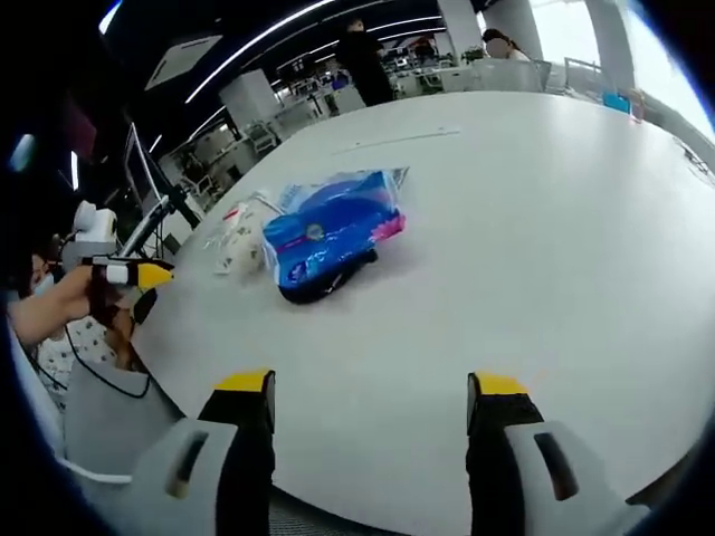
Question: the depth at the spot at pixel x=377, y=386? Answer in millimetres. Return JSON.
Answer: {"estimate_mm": 150}

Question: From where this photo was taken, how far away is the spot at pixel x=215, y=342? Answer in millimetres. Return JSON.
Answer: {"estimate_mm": 232}

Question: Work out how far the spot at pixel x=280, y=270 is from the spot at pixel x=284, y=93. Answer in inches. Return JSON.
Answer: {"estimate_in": 218.7}

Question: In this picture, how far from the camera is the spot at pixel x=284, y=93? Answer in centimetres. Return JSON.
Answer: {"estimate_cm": 378.8}

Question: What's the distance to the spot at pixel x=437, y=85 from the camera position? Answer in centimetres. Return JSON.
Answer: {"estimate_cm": 288.9}

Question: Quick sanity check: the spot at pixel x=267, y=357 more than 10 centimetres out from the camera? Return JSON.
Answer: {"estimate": true}

